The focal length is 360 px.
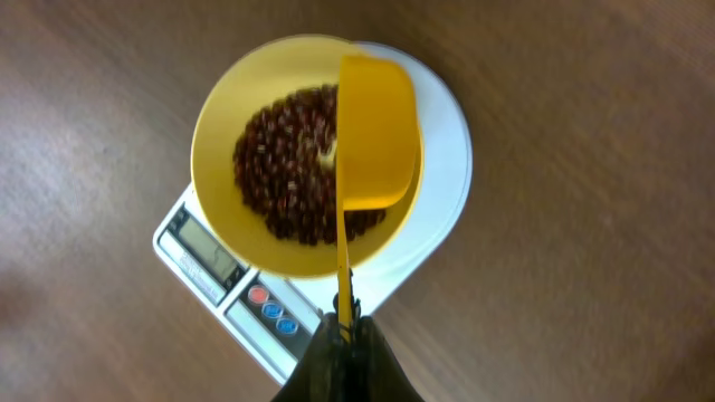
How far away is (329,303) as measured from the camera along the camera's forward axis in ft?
0.782

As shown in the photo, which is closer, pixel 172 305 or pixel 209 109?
pixel 209 109

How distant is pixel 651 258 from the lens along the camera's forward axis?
22.9 centimetres

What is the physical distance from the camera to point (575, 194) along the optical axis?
0.236 metres

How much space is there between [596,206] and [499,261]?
0.233 feet

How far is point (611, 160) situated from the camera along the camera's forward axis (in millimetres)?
233

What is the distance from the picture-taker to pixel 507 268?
0.243 m

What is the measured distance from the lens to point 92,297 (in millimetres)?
295

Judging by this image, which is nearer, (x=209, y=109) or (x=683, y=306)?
(x=209, y=109)

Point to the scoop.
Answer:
[377,128]

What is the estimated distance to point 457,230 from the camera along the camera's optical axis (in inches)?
9.77

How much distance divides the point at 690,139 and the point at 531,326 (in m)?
0.155

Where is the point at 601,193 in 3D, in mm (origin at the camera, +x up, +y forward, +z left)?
(4, 234, -161)

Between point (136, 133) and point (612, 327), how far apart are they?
0.371m

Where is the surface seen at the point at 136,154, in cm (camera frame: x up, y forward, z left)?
(3.7, 28.8, 17.4)

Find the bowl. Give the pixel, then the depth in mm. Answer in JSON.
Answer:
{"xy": [225, 168], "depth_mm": 204}

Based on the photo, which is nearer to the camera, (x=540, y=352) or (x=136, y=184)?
(x=540, y=352)

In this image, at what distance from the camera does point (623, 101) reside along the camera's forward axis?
0.232 m

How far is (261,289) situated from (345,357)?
18.8 centimetres
